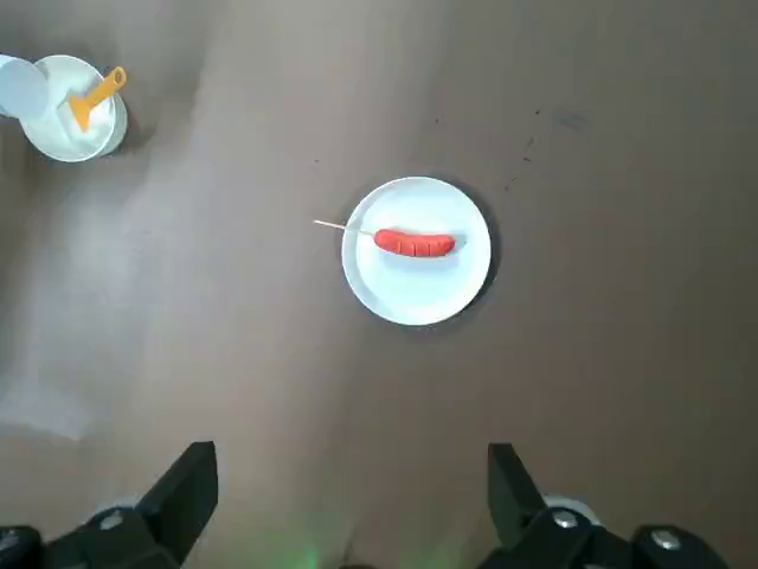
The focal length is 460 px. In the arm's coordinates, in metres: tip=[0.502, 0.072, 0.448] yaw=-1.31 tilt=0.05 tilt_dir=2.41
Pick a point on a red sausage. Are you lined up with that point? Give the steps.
Red sausage: pixel (415, 245)
Going straight down, the gripper lands at: (390, 279)
Offset right in the image ≈ 0.030 m
Offset up in the image ≈ 0.044 m
Image right, in the arm's axes = (cos(yaw), sin(yaw)) = (cos(-1.31), sin(-1.31)) = (0.258, -0.966)
Image up, in the arm's axes = (-sin(yaw), cos(yaw)) = (0.966, 0.258)
Move = offset right × image right + offset up × image up = 0.030 × (0.258, -0.966) + 0.044 × (0.966, 0.258) = (0.050, -0.018) m
Goal = tip + move = (0.502, 0.072) + (0.050, -0.018) = (0.552, 0.054) m
Length of the move = √(0.050² + (-0.018)²) = 0.053 m
Lined up (within 0.02 m)? 0.053 ≥ 0.02, so no
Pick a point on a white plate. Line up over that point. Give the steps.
White plate: pixel (415, 298)
Going straight down, the gripper lands at: (390, 279)
Offset right in the image ≈ 0.032 m
Offset up in the image ≈ -0.025 m
Image right, in the arm's axes = (cos(yaw), sin(yaw)) = (cos(-1.31), sin(-1.31)) = (0.258, -0.966)
Image up, in the arm's axes = (-sin(yaw), cos(yaw)) = (0.966, 0.258)
Move = offset right × image right + offset up × image up = 0.032 × (0.258, -0.966) + (-0.025) × (0.966, 0.258) = (-0.016, -0.037) m
Goal = tip + move = (0.502, 0.072) + (-0.016, -0.037) = (0.486, 0.035) m
Length of the move = √((-0.016)² + (-0.037)²) = 0.040 m
Already lined up (within 0.02 m)? 0.040 ≥ 0.02, so no
